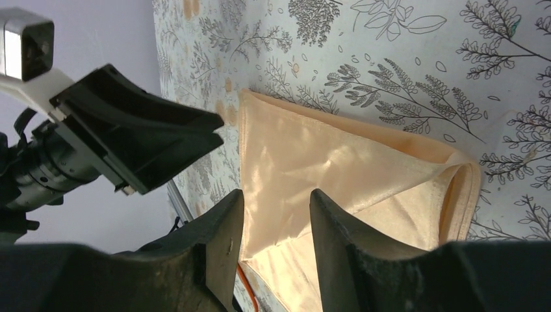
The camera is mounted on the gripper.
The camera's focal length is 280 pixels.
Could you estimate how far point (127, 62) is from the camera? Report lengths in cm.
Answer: 67.8 centimeters
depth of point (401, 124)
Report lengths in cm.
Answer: 16.7 centimeters
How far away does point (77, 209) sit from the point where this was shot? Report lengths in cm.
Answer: 78.9 centimeters
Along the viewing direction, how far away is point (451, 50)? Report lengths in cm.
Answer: 13.6 centimeters
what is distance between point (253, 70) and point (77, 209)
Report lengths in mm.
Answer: 768 millimeters
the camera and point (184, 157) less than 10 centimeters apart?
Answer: No
